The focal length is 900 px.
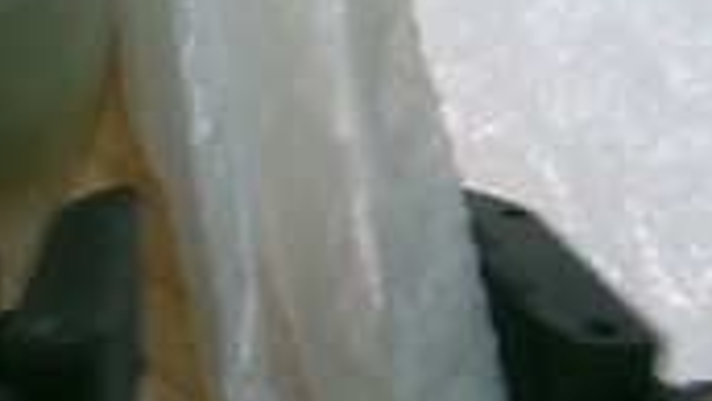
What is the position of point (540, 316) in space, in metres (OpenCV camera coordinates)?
(0.015, 0.010, 0.078)

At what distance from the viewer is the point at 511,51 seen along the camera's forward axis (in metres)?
0.157

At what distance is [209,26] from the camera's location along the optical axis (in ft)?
0.397

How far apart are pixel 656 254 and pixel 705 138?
0.026 m

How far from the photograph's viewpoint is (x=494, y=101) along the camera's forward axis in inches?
5.91

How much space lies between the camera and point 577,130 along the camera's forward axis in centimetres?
15.0

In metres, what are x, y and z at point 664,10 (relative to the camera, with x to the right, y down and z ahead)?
(0.053, -0.034, 0.169)

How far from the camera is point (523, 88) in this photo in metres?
0.153

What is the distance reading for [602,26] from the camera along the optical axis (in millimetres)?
164

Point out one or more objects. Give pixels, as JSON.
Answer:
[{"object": "bag", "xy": [329, 229]}]

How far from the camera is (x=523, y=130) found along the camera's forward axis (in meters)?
0.148

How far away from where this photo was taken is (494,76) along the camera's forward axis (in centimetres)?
15.3
